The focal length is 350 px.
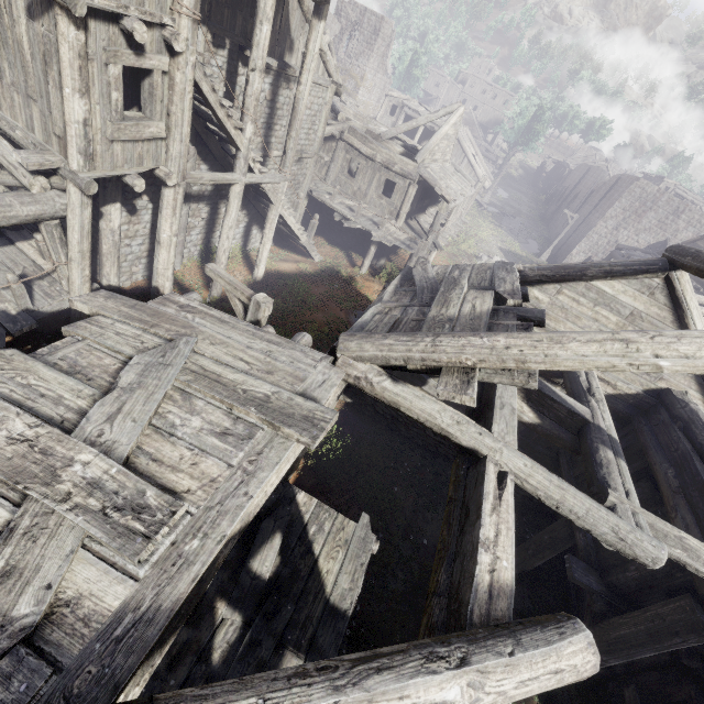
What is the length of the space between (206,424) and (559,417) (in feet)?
19.7

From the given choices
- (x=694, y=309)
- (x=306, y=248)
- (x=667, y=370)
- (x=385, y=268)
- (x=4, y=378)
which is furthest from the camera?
(x=385, y=268)

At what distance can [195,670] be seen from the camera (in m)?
4.27

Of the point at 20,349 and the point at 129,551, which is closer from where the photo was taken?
the point at 129,551

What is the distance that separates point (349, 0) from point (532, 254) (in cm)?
3116

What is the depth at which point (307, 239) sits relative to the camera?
16828mm

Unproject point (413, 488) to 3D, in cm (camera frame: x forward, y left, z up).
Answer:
(1048, -182, -408)

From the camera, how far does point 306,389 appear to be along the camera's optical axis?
416cm

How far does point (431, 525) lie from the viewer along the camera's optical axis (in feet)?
32.2

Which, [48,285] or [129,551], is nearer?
[129,551]

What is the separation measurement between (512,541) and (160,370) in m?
4.11

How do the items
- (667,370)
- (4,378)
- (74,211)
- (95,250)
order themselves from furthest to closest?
(95,250) > (74,211) > (667,370) > (4,378)

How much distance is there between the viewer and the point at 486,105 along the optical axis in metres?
64.1

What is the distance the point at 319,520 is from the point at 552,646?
4152 mm

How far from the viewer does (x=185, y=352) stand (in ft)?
13.3

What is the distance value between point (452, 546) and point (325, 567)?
272 centimetres

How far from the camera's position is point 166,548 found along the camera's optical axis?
8.27ft

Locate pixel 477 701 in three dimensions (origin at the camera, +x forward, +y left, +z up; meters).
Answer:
(2.28, -0.82, -2.26)

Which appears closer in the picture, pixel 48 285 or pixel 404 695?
pixel 404 695

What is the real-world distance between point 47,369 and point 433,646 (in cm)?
417

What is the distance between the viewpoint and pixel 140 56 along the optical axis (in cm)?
693

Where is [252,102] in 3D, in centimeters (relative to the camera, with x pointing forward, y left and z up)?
(964, 273, 682)

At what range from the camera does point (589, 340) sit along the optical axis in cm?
374
